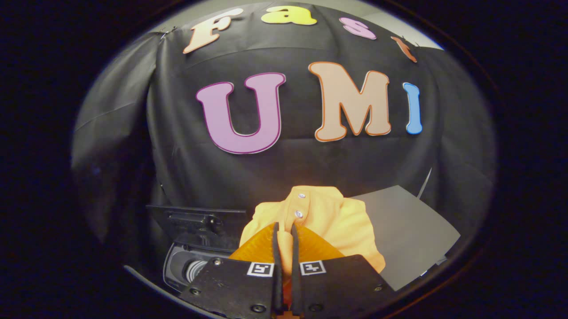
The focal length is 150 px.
depth of the lid at column 197, row 221
(Unit: inches) 11.0 inches
i need the depth for the spot at pixel column 332, row 68
(Unit: inches) 13.9 inches
What is the distance between the spot at pixel column 355, row 103 and the lid at column 197, row 221, measured point to point (inches)? 24.0 inches
